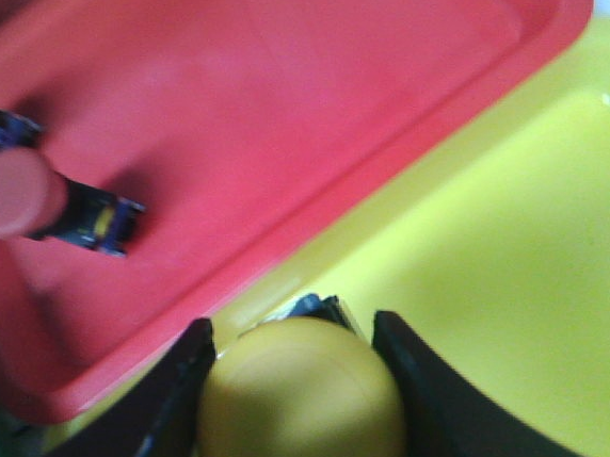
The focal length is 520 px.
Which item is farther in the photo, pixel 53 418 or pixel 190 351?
pixel 53 418

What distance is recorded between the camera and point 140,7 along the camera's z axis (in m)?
0.306

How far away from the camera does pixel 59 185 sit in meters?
0.214

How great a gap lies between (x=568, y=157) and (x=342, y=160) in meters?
0.105

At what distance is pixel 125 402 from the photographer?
8.0cm

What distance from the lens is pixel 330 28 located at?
0.282m

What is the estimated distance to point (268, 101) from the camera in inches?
11.02

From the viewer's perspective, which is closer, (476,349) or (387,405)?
(387,405)

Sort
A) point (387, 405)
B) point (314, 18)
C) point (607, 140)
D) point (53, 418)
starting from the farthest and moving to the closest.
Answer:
1. point (314, 18)
2. point (607, 140)
3. point (53, 418)
4. point (387, 405)

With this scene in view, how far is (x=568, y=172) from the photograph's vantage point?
0.818 ft

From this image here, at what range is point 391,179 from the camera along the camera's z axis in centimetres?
23.3

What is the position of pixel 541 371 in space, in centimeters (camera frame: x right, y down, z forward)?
(10.2, 6.2, 23.4)

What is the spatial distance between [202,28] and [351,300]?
17.5 cm

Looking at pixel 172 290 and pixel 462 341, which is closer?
pixel 462 341

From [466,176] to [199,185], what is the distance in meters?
0.136

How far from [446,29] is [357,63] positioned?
0.156 feet

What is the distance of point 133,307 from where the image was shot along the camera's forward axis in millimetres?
269

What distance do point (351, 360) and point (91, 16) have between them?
29.9cm

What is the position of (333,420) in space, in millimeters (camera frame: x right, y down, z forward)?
(5, 31, 87)

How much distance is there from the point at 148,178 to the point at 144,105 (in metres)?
0.043

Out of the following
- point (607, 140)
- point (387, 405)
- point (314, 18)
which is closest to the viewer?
point (387, 405)

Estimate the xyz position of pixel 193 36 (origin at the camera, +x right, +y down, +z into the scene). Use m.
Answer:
(-0.063, -0.109, 0.296)

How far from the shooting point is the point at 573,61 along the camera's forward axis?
24.6 cm
